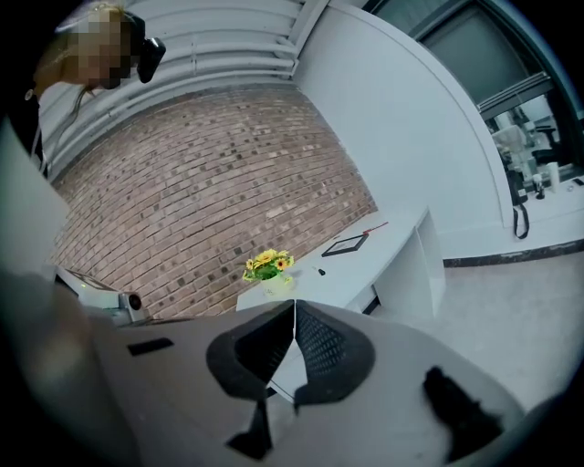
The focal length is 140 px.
farther one between pixel (281,108) and pixel (185,142) ... pixel (281,108)
farther one between pixel (303,186) and pixel (396,251) ... pixel (303,186)
farther one between pixel (364,233) and pixel (321,127) ... pixel (321,127)
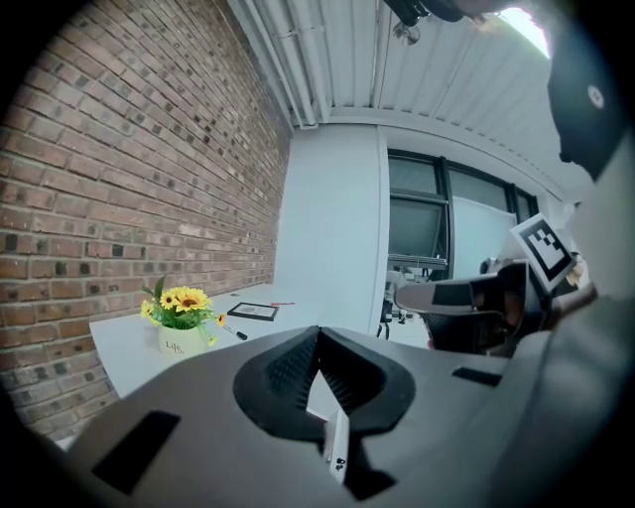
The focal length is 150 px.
farther one between pixel (305,120) and pixel (422,290) ... pixel (305,120)
farther one between pixel (191,193) and pixel (246,239) ... pixel (246,239)
